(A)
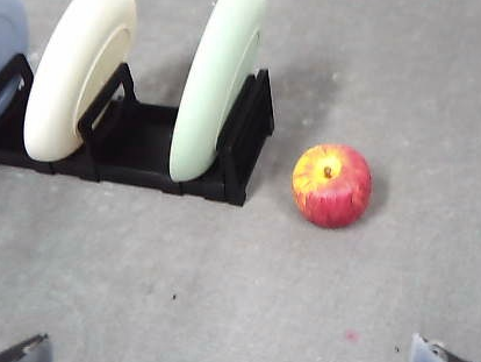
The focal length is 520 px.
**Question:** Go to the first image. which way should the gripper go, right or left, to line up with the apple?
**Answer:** right

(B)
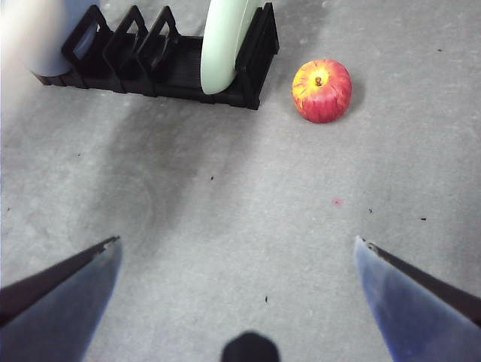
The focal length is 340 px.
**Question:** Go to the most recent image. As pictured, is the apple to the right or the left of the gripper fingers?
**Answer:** right

